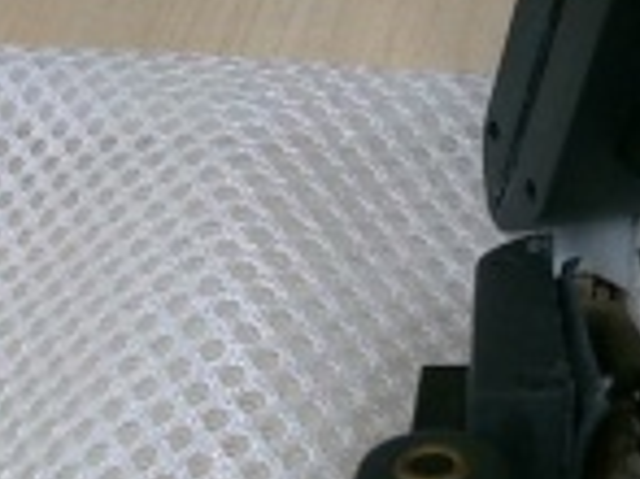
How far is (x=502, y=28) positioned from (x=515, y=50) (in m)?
0.043

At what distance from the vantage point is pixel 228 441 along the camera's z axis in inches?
4.66

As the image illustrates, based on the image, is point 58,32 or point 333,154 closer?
point 333,154

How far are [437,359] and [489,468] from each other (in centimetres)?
4.8

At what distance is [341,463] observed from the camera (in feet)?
0.371

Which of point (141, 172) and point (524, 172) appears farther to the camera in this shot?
point (141, 172)

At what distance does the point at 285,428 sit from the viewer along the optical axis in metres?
0.118

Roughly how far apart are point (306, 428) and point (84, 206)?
4.7 cm

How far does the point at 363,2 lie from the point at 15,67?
0.053m

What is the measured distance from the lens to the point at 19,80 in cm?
15.3

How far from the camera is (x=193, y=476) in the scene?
4.65 inches

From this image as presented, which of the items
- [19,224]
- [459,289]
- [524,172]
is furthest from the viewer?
[19,224]

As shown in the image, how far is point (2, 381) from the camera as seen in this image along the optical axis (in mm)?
132

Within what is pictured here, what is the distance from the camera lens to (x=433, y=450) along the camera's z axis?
0.226 ft

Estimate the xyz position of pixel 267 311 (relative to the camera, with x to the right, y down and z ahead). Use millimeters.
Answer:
(-6, 9, 125)

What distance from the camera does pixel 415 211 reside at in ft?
0.418

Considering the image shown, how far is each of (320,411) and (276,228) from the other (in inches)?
1.05

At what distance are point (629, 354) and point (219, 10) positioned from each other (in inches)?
3.74

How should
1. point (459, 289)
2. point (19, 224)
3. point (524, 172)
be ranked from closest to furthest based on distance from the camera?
point (524, 172), point (459, 289), point (19, 224)

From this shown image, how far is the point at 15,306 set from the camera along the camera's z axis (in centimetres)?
13.7

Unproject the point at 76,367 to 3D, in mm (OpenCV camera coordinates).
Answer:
(-30, 17, 130)

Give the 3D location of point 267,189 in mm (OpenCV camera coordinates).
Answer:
(-6, -7, 134)

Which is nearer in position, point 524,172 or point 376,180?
point 524,172
